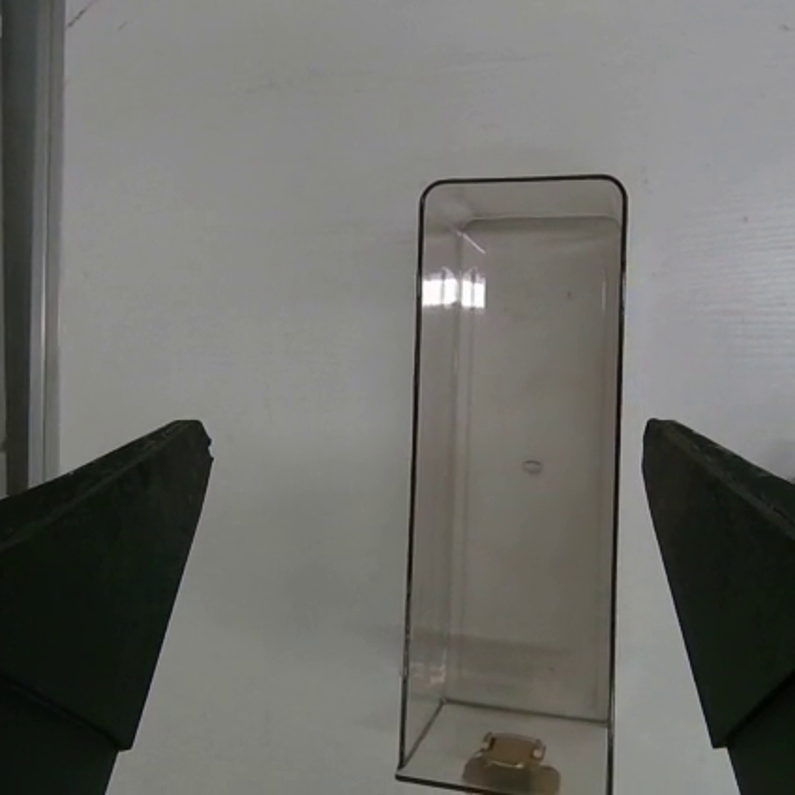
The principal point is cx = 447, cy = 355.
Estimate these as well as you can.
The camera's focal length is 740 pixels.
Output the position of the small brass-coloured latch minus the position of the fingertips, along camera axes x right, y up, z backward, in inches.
(1.1, -5.7, -5.4)

